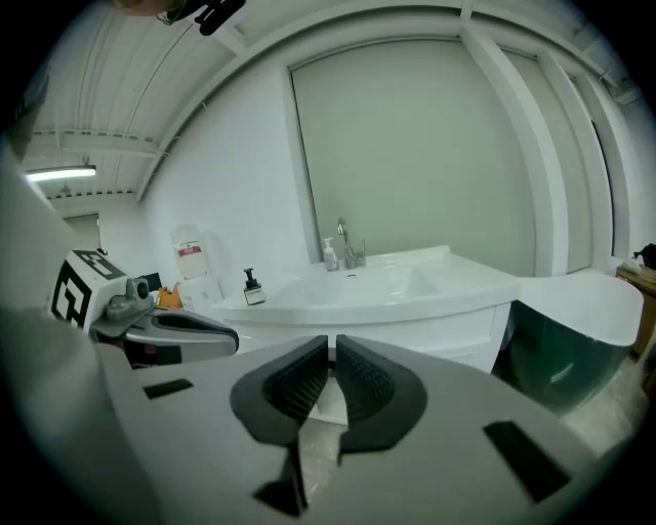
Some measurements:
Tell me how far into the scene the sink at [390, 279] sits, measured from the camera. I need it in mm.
That's 683mm.
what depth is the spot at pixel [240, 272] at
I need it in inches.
44.6in, roughly.
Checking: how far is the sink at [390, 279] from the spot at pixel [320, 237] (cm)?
I get 55.4cm.
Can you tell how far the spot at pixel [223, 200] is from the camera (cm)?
Depth: 105.4cm.
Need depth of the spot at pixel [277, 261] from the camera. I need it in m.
About 0.996m.
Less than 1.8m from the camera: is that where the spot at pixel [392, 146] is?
yes
